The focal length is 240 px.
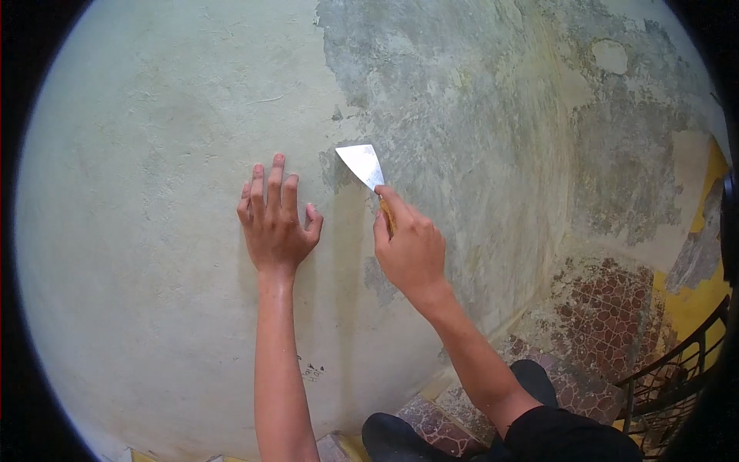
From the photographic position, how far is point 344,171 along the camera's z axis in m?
0.36

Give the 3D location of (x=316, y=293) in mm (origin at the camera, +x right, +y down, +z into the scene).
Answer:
(-107, 114, 387)

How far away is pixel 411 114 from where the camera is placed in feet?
1.30

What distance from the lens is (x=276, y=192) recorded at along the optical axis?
270 mm

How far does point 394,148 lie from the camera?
397 mm

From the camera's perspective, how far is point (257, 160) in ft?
0.91

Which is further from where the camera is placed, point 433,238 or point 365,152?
point 365,152

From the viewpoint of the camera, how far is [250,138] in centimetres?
26.5

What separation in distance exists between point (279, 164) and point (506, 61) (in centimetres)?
75.0

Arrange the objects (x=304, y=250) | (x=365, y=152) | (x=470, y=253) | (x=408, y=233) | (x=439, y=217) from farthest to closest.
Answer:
(x=470, y=253) → (x=439, y=217) → (x=365, y=152) → (x=304, y=250) → (x=408, y=233)

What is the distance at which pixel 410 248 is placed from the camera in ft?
0.82

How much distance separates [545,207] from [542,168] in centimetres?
26.0

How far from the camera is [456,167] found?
50.5 cm

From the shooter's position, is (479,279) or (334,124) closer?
(334,124)

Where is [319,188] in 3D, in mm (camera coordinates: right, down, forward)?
(-86, -56, 339)

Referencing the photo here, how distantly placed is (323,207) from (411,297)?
187mm

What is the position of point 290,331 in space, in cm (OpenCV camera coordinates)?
(-11.1, 13.2, 26.3)

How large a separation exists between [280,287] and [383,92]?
34.0 centimetres

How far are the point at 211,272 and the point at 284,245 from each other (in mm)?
126

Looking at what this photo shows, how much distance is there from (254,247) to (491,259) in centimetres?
72.3

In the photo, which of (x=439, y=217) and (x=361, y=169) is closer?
(x=361, y=169)

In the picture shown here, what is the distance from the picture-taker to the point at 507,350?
43.02 inches

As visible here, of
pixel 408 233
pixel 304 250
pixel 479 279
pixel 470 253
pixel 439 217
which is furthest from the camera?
pixel 479 279
